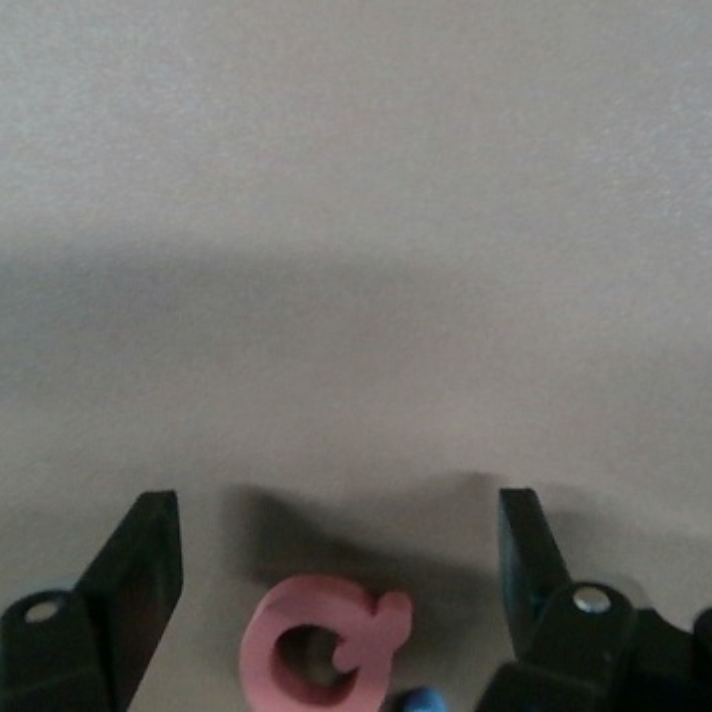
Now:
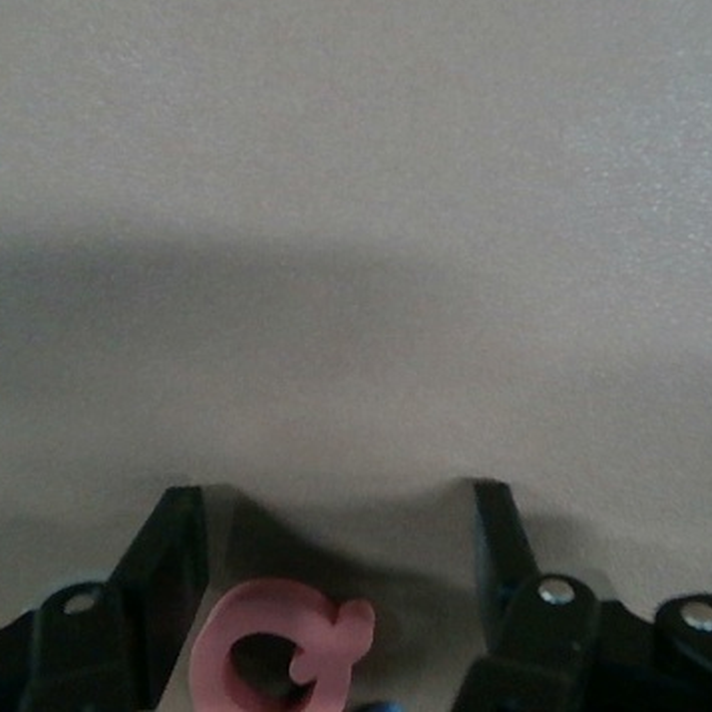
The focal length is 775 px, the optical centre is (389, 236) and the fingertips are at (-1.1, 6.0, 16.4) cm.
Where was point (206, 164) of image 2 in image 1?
[238, 186]
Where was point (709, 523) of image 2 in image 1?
out of view
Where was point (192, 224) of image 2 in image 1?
[228, 243]
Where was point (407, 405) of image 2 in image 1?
[435, 407]
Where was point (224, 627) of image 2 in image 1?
[270, 619]
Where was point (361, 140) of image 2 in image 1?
[384, 159]
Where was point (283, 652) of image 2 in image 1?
[327, 643]
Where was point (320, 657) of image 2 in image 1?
[361, 646]
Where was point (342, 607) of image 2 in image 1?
[380, 599]
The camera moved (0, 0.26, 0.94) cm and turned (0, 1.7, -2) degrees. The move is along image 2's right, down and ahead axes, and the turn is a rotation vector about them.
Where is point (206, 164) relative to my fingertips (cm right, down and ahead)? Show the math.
In image 1: (238, 186)
Lens distortion: small
With the camera's turn undone = (238, 186) rotated by (0, -1.7, 2) degrees = (216, 180)
Shift in y = 180 - 164 = 16 px
Pixels from centre = 180 - 236 = -56 px
Depth = (focal length * move down - pixels from centre * move ahead) / shift = (775 * 0.26 - (-56) * 0.94) / 16 = (201.5 - (-52.64)) / 16 = 254.14 / 16 = 15.9 cm
Right of the camera = (x - centre x) * depth / focal length = (206 - 389) * 15.9 / 775 = -3.8 cm
Down from the camera = (y - centre y) * depth / focal length = (164 - 236) * 15.9 / 775 = -1.5 cm
Offset = (right, down, depth) - fingertips = (-3.8, -1.5, 15.9) - (-1.1, 6.0, 16.4) = (-2.7, -7.5, -0.5) cm
Is that point where the fingertips would close? no
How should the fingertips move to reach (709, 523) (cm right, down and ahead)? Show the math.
In image 1: out of view, so can't triangulate
Depth ≈ 15.1 cm
Right of the camera = (x - centre x) * depth / focal length = (709 - 389) * 15.1 / 775 = 6.2 cm
Down from the camera = (y - centre y) * depth / focal length = (523 - 236) * 15.1 / 775 = 5.6 cm
Offset = (right, down, depth) - fingertips = (6.2, 5.6, 15.1) - (-1.1, 6.0, 16.4) = (7.3, -0.4, -1.3) cm
Is that point where the fingertips would close? no
